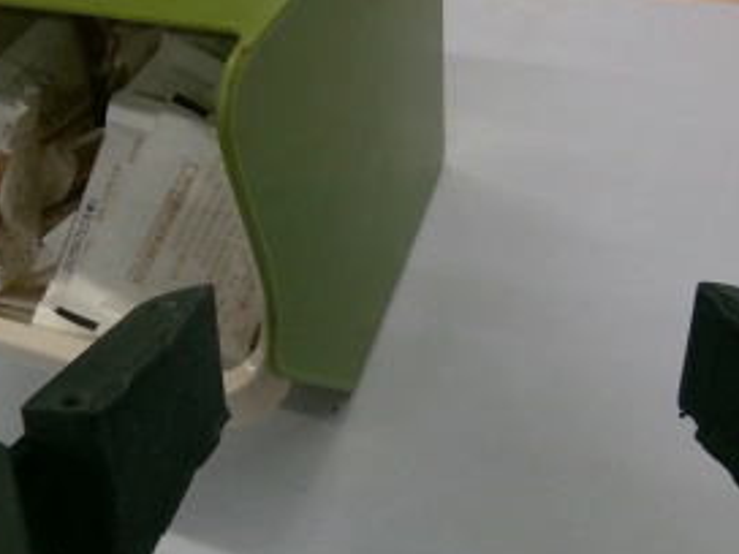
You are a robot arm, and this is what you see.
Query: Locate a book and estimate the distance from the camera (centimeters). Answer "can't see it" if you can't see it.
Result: can't see it
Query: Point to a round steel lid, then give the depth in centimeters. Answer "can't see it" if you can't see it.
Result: can't see it
Query: How far does the camera sit from pixel (82, 490)?
Result: 6.7 cm
Query: Could you estimate how far the green box at (338, 158) is from the camera? Answer "can't see it" if you can't see it.
Result: 14.6 cm
